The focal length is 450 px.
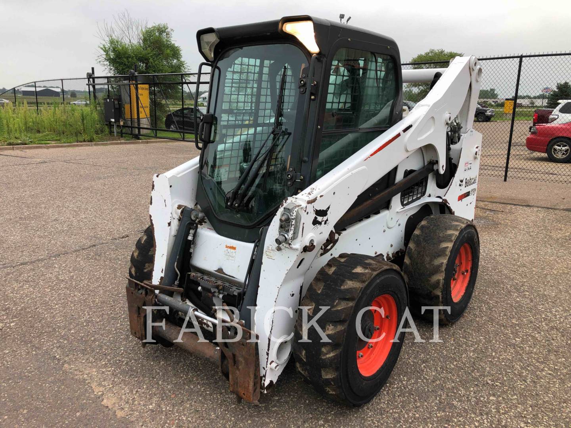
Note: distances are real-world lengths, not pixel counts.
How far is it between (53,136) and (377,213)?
1511 cm

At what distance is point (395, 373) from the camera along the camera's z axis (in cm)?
297

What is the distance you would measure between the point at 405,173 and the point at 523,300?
170cm

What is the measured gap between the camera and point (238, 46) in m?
3.01

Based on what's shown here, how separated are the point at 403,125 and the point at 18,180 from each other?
323 inches

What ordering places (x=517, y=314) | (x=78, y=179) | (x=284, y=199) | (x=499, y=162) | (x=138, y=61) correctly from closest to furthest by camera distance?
(x=284, y=199) → (x=517, y=314) → (x=78, y=179) → (x=499, y=162) → (x=138, y=61)

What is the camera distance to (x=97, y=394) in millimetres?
2762

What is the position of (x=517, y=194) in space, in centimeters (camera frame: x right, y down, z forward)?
(439, -36, 849)

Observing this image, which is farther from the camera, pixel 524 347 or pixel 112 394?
pixel 524 347

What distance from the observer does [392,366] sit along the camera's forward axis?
9.24 ft

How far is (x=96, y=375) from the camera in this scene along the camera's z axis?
2943mm

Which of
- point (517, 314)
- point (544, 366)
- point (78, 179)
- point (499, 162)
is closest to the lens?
point (544, 366)

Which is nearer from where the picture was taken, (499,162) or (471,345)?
(471,345)

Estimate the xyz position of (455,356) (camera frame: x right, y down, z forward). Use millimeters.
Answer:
(1200, 1007, 3164)

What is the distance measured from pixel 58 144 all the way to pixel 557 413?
1474cm

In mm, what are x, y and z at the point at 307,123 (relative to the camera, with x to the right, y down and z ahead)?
(131, -538, 2658)

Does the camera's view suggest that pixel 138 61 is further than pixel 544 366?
Yes

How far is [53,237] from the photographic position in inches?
216

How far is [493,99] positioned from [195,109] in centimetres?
857

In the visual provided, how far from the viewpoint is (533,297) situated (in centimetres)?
409

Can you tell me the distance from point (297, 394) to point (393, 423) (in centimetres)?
59

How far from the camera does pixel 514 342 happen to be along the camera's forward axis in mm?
3352

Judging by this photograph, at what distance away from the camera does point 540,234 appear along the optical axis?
598 cm
